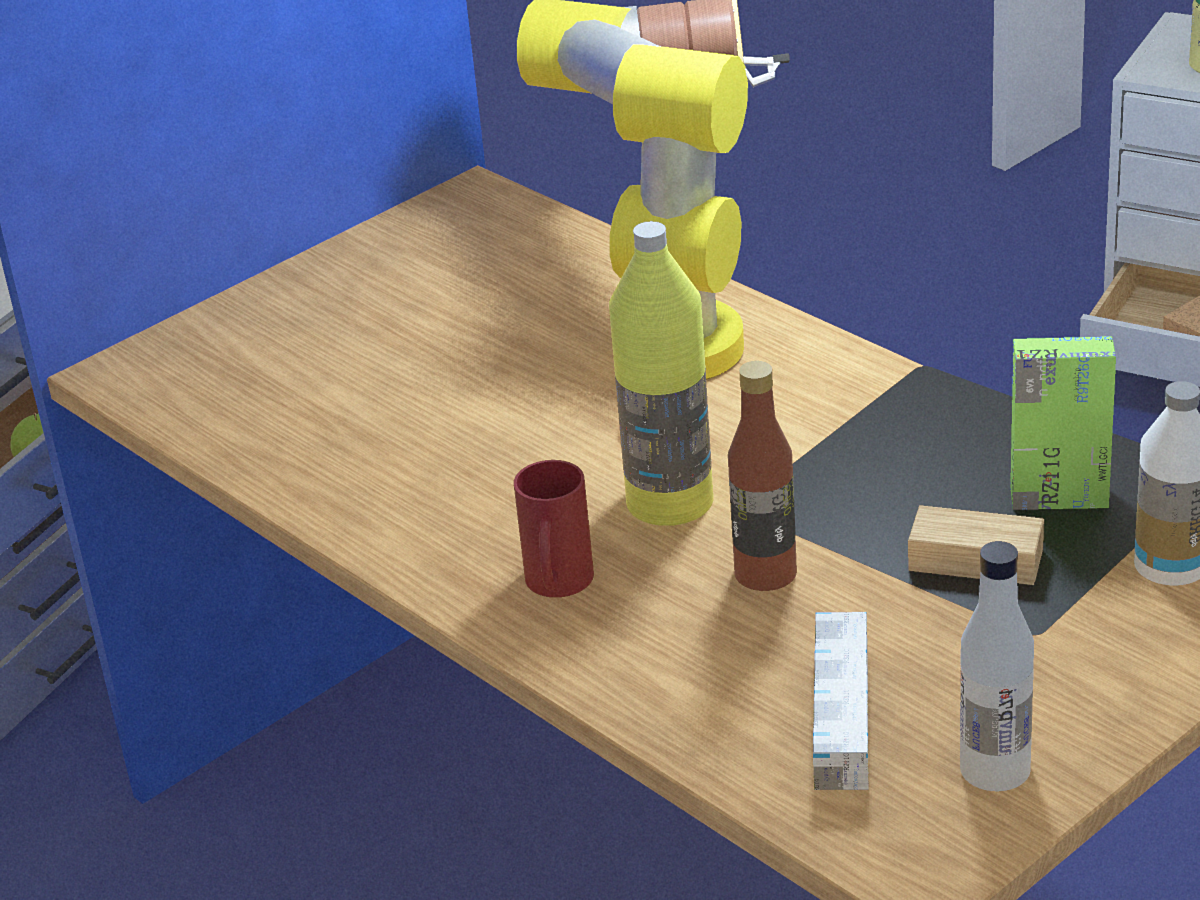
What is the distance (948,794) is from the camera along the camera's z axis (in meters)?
2.081

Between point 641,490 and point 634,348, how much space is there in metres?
0.167

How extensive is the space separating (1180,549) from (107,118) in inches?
48.72

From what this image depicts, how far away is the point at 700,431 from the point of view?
2.388 metres

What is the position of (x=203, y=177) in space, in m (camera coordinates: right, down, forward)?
(-0.453, -0.311, 2.801)

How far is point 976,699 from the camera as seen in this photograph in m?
2.032

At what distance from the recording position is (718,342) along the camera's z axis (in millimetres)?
2640

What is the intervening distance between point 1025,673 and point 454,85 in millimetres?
1297

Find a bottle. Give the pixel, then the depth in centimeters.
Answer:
[661,385], 233.7 centimeters

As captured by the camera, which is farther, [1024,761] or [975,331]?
[975,331]

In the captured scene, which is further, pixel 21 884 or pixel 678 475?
pixel 21 884

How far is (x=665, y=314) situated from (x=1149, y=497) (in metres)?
0.477

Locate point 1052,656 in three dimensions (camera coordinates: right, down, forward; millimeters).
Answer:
(410, 187, 2220)

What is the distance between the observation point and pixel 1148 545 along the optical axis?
2.281 meters

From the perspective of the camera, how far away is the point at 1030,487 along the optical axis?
2390 millimetres

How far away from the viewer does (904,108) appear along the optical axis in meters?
4.530

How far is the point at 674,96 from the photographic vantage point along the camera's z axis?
250.6cm

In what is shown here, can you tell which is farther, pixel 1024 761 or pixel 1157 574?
pixel 1157 574
